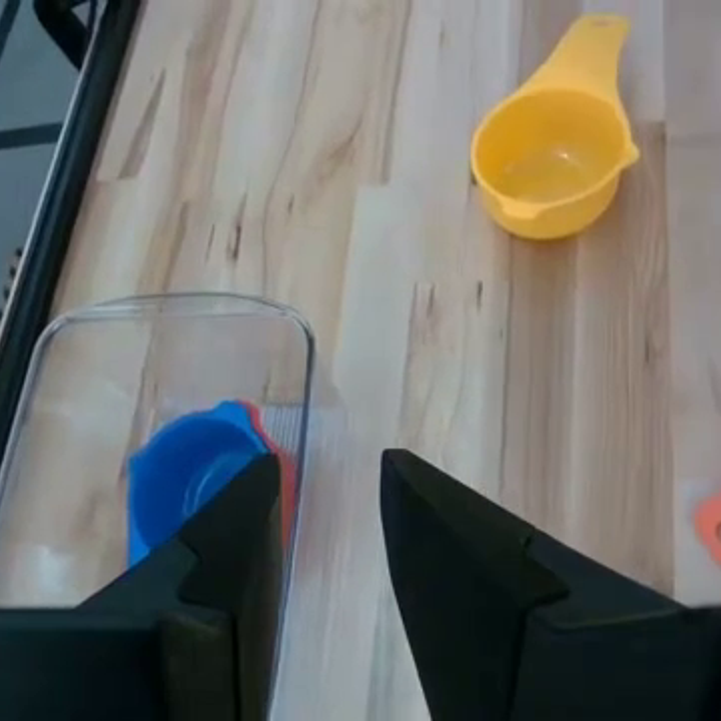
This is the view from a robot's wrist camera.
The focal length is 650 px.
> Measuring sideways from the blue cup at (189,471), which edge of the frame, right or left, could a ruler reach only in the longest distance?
right
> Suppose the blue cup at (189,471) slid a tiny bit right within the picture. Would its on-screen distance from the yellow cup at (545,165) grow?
no
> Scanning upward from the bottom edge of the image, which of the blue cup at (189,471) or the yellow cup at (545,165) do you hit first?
the blue cup
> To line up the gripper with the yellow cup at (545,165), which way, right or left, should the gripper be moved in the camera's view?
right
